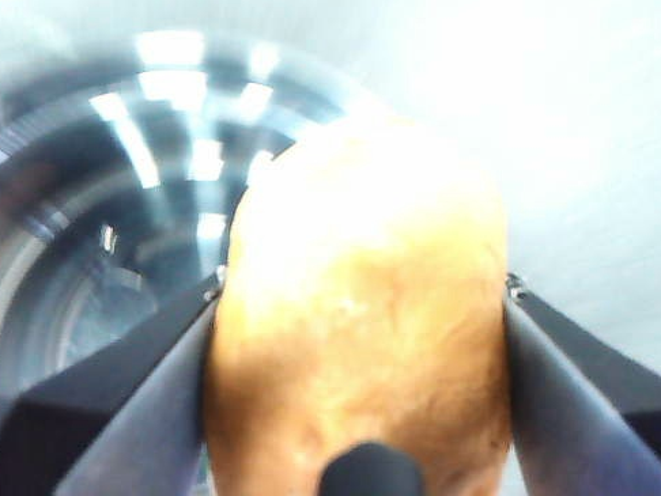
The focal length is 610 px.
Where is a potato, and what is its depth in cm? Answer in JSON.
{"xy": [357, 307], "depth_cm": 9.2}
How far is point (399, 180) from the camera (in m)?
0.104
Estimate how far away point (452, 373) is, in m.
0.099
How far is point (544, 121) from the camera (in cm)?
42.3
